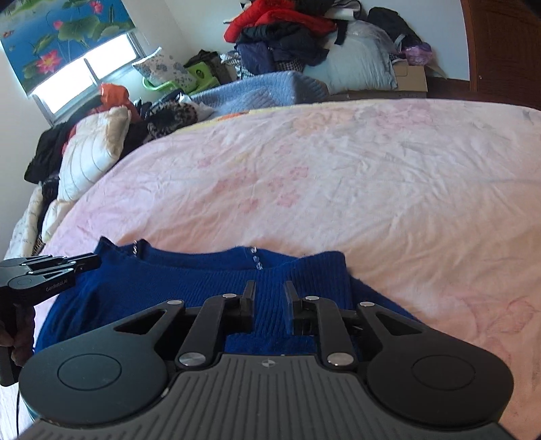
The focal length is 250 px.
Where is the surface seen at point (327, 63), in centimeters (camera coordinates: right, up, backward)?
(35.4, 96.6, -124.3)

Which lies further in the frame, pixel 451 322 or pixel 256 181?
pixel 256 181

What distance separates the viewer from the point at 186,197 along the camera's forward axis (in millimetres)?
339

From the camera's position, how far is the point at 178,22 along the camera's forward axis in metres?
1.92

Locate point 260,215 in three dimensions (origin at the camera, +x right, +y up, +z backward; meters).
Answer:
(-0.008, 0.011, -0.262)

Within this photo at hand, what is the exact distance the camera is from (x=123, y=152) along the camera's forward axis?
0.63 meters

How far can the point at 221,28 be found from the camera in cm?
183.8

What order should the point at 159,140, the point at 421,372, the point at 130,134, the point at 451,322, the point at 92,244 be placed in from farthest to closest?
the point at 130,134
the point at 159,140
the point at 92,244
the point at 451,322
the point at 421,372

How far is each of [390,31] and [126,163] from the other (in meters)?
1.60

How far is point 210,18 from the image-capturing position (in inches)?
69.94

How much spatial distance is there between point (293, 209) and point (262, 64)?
1300 mm

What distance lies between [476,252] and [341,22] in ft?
5.33

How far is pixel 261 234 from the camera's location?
24.3 centimetres

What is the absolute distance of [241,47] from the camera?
1231 millimetres

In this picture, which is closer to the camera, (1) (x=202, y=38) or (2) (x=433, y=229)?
(2) (x=433, y=229)

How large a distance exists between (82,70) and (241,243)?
2.38 meters

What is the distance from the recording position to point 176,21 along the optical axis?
1915 millimetres

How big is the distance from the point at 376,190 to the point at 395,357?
0.652 feet

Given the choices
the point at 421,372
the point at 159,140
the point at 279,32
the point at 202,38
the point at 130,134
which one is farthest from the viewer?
the point at 202,38

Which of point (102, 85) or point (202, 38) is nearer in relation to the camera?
point (102, 85)

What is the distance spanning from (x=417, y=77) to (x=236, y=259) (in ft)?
5.38

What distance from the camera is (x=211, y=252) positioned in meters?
0.25

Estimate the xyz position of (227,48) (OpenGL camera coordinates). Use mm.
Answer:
(-397, 1744, -2009)
